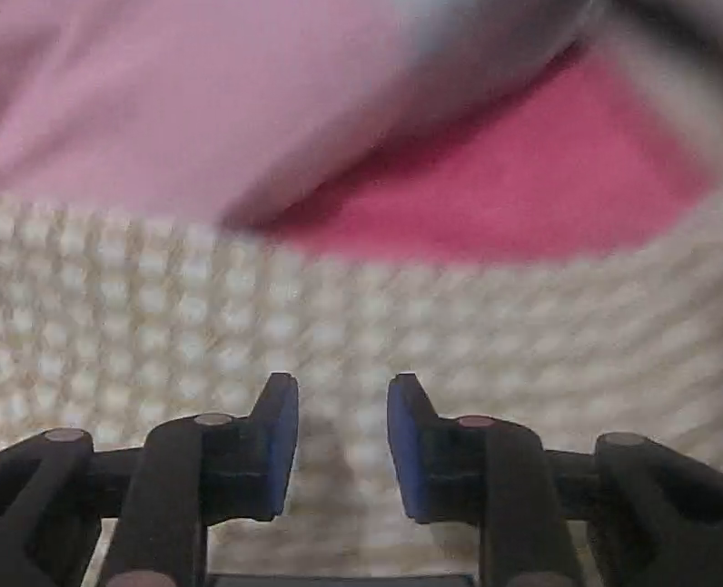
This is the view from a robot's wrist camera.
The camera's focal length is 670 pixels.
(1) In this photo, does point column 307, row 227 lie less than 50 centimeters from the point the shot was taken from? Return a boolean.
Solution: true
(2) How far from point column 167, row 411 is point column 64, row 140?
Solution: approx 9.2 centimeters
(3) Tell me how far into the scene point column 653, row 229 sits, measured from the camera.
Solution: Approximately 18.9 centimeters.
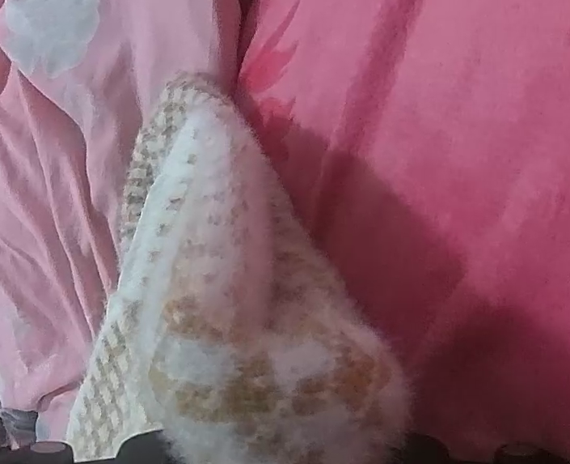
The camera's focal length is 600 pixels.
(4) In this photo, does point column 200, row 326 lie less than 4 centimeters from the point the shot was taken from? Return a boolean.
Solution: false
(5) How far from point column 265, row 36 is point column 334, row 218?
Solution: approx 17.0 centimeters
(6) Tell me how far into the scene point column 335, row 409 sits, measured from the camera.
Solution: Approximately 8.0 centimeters.
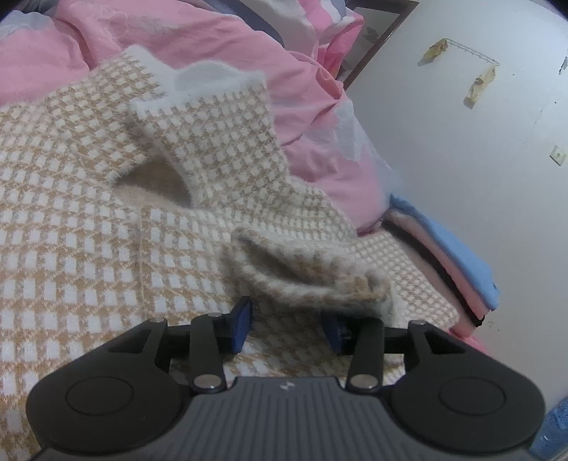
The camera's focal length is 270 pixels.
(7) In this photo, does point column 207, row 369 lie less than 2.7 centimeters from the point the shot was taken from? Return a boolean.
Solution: false
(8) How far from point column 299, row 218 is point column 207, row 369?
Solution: approx 21.2 centimeters
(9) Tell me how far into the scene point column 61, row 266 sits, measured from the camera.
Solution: Approximately 9.0 centimeters.
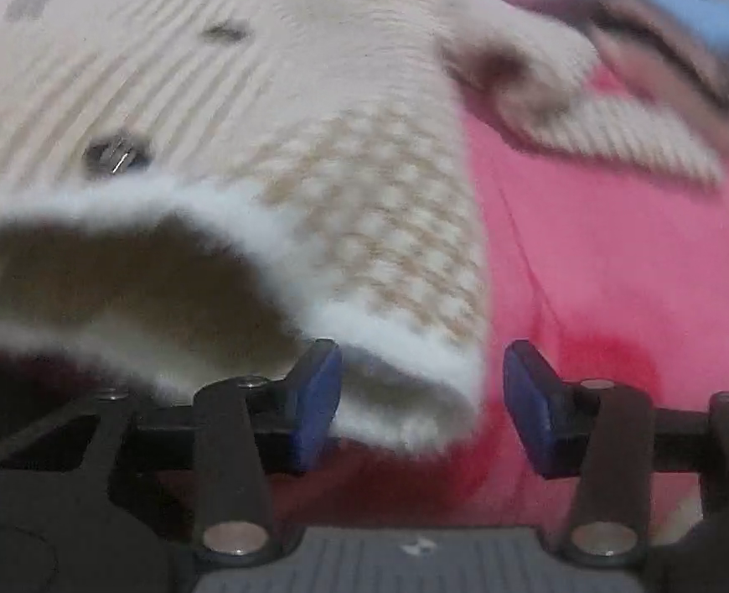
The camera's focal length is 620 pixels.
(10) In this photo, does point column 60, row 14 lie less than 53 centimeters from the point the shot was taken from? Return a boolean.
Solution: true
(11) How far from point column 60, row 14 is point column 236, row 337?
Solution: approx 28.9 centimeters
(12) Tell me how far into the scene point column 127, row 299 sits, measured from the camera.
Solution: Approximately 17.8 centimeters.
